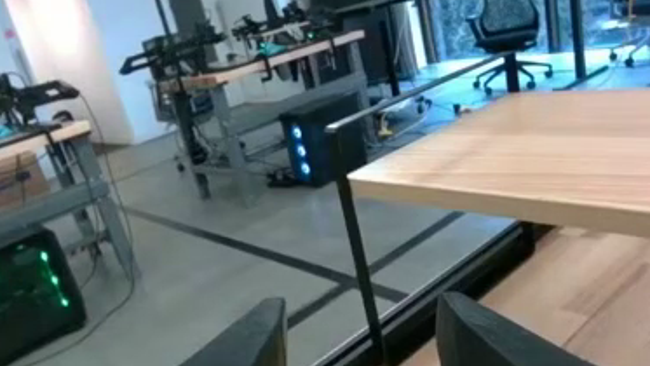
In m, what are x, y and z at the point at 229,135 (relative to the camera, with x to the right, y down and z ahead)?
(-0.599, -0.293, 3.526)

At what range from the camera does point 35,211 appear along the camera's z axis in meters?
2.447

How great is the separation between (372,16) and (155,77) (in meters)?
2.042

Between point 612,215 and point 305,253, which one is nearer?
point 612,215

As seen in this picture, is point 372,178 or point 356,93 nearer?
point 372,178

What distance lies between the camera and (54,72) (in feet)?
18.254

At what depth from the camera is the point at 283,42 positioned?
3.704 meters

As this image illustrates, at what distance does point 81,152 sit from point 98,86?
3.131 m

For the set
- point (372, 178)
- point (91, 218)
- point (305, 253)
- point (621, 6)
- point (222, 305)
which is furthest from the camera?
point (621, 6)

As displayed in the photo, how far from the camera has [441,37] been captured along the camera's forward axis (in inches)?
212.88

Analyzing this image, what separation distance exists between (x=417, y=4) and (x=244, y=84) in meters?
2.208

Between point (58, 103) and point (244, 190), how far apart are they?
1194mm

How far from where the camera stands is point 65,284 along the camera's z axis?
2462mm

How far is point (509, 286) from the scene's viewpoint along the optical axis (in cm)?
45.6

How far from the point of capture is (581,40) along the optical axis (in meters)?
4.691

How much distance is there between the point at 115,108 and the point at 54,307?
3620mm

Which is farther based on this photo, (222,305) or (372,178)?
(222,305)

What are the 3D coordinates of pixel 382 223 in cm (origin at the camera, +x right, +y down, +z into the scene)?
(28.4, 20.8, 282.5)

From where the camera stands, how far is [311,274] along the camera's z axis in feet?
8.235

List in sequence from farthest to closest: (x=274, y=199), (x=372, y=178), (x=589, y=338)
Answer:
(x=274, y=199) → (x=589, y=338) → (x=372, y=178)

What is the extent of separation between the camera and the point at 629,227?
231 mm

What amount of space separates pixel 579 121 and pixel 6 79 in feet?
10.115

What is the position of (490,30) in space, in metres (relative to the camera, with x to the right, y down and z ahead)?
(1.452, -1.335, 5.116)
